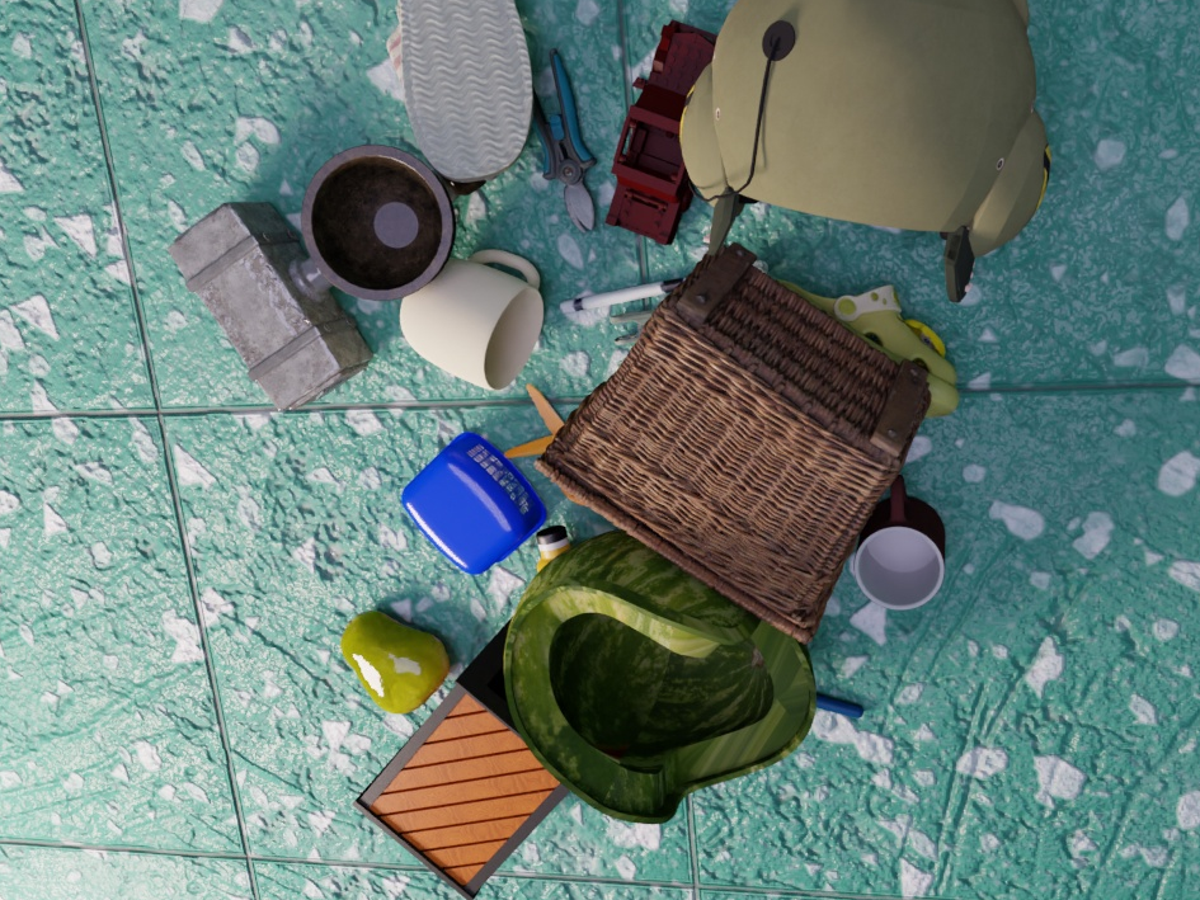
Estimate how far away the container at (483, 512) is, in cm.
106.5
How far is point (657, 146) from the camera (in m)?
0.906
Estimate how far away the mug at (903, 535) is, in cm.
97.7
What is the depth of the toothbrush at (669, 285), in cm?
99.4
